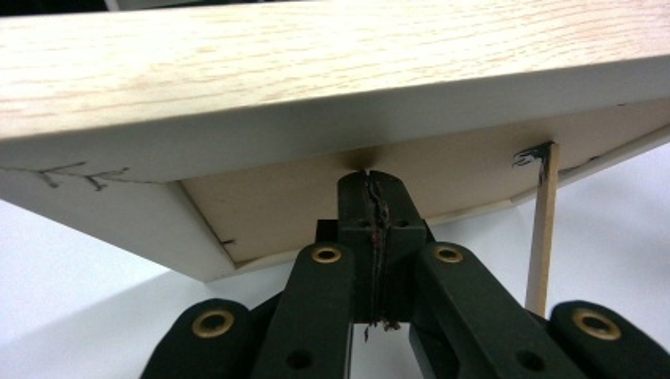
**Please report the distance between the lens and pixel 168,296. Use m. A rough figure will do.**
~0.22 m

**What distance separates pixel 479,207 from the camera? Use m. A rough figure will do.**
~0.27 m

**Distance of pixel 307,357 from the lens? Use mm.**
~50 mm

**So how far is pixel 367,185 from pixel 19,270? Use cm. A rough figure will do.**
~25 cm

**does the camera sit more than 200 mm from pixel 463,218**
yes

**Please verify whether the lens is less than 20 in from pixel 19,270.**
yes

